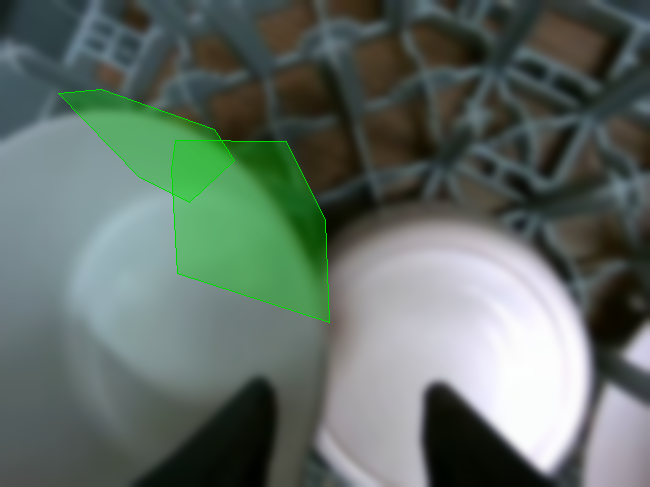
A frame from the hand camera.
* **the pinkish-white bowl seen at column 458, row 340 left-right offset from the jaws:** 1.4 inches to the right.
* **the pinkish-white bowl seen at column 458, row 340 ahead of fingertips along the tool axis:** 1.7 inches.
